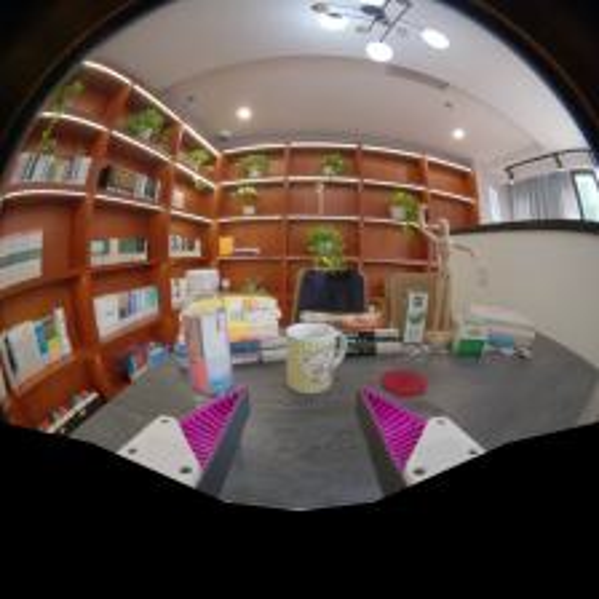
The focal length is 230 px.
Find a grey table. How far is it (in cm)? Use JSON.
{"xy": [295, 442], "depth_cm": 23.9}
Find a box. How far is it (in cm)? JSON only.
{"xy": [415, 316], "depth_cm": 54.0}
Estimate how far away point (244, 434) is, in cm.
24.7
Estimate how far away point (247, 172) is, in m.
2.403
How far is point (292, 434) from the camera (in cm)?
25.3
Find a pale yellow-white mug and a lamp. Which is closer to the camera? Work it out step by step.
Pale yellow-white mug: pixel (314, 356), depth ~ 33.8 cm
Lamp: pixel (445, 250), depth ~ 49.9 cm
Comparison: 33.8 < 49.9
Answer: pale yellow-white mug
